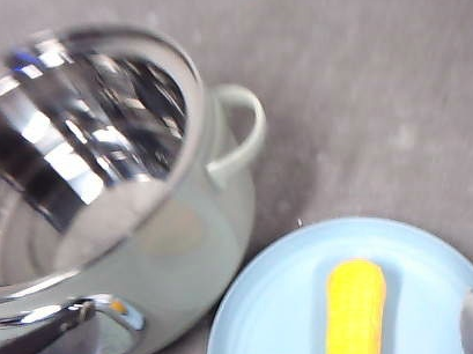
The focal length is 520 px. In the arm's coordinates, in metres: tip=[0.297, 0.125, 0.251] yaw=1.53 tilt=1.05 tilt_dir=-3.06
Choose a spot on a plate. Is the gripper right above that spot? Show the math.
Plate: at (266, 343)
Where the gripper would land: below the image
Gap right in the image ≈ -0.055 m
Gap up in the image ≈ 0.100 m
Image right, in the arm's axes = (cos(yaw), sin(yaw)) = (cos(1.53), sin(1.53)) = (0.041, 0.999)
Image up, in the arm's axes = (-sin(yaw), cos(yaw)) = (-0.999, 0.041)
Move = gap right * image right + gap up * image up = -0.055 * (0.041, 0.999) + 0.100 * (-0.999, 0.041) = (-0.102, -0.051) m
Goal = tip + move = (0.297, 0.125) + (-0.102, -0.051) = (0.195, 0.074) m
Length of the move = sqrt((-0.102)^2 + (-0.051)^2) = 0.114 m
Lined up (within 0.02 m)? 0.114 >= 0.02, so no
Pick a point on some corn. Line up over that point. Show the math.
Corn: at (356, 285)
Where the gripper would land: below the image
Gap right in the image ≈ 0.014 m
Gap up in the image ≈ 0.119 m
Image right, in the arm's axes = (cos(yaw), sin(yaw)) = (cos(1.53), sin(1.53)) = (0.041, 0.999)
Image up, in the arm's axes = (-sin(yaw), cos(yaw)) = (-0.999, 0.041)
Move = gap right * image right + gap up * image up = 0.014 * (0.041, 0.999) + 0.119 * (-0.999, 0.041) = (-0.118, 0.019) m
Goal = tip + move = (0.297, 0.125) + (-0.118, 0.019) = (0.179, 0.144) m
Length of the move = sqrt((-0.118)^2 + 0.019^2) = 0.120 m
Lined up already (within 0.02 m)? 0.120 >= 0.02, so no
